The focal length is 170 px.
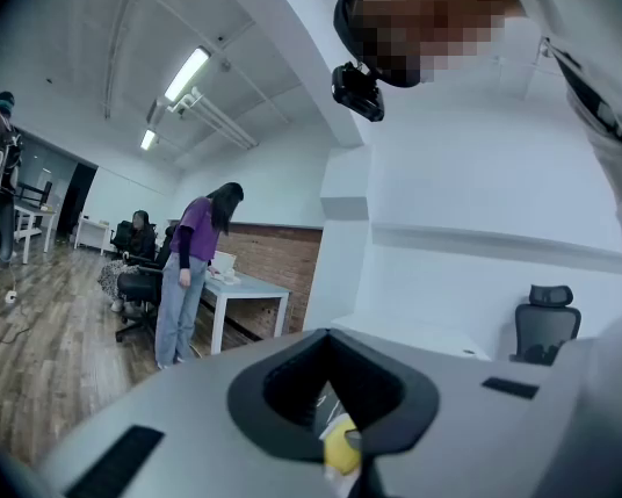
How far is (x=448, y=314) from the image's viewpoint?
998mm

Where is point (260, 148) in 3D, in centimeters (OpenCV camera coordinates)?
(-81.9, -157.4, 248.9)

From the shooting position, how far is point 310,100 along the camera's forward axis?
6.175 ft

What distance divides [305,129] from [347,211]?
1.51 m

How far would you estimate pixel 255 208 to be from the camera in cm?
218.6

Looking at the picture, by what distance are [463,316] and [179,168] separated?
21.963 ft

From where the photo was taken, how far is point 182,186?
423.6 centimetres

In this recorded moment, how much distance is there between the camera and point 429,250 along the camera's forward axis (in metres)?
1.16

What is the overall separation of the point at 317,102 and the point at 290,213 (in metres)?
1.09

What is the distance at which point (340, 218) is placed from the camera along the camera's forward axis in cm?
144.0

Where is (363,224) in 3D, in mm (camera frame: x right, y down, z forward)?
(414, -192, 1324)

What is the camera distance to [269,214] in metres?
2.02

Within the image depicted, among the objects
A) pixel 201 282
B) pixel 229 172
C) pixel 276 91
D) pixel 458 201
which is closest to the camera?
pixel 458 201

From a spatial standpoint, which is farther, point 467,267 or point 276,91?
point 276,91

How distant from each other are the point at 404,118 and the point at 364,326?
185.4cm

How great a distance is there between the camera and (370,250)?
1352 mm

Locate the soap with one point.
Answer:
(341, 447)

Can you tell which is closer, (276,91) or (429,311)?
(429,311)
